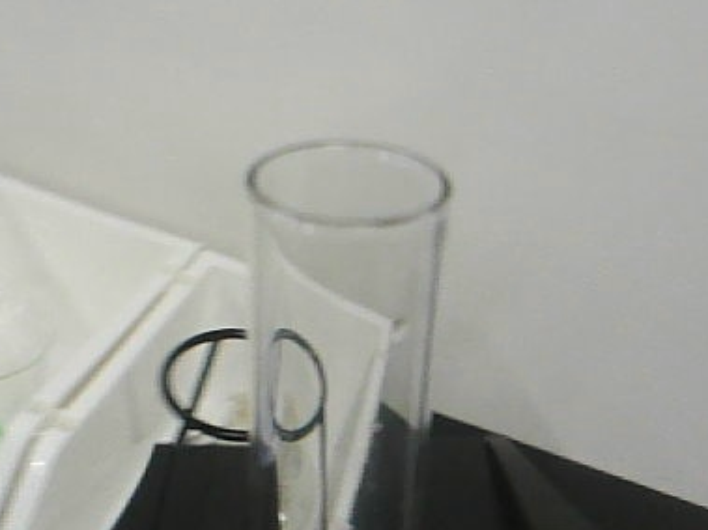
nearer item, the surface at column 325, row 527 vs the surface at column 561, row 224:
The surface at column 325, row 527.
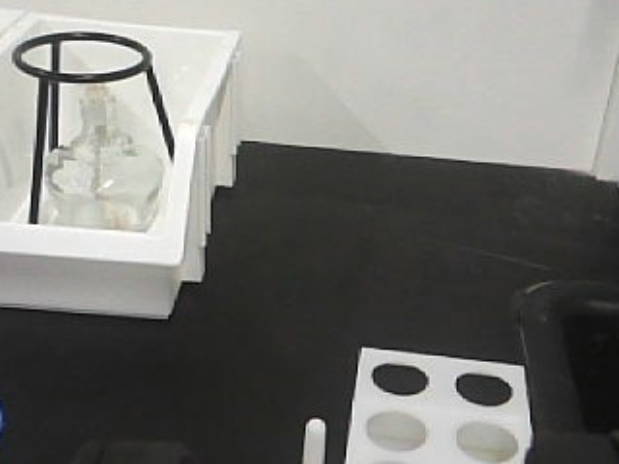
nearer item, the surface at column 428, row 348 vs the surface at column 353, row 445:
The surface at column 353, row 445.
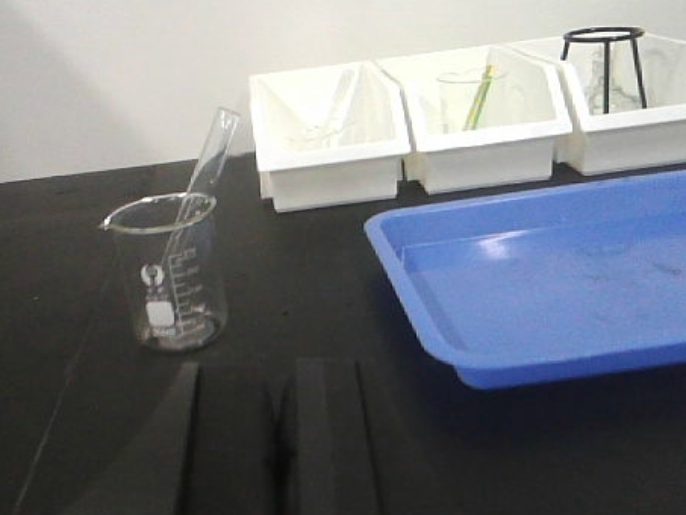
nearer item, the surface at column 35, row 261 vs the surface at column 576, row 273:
The surface at column 576, row 273.
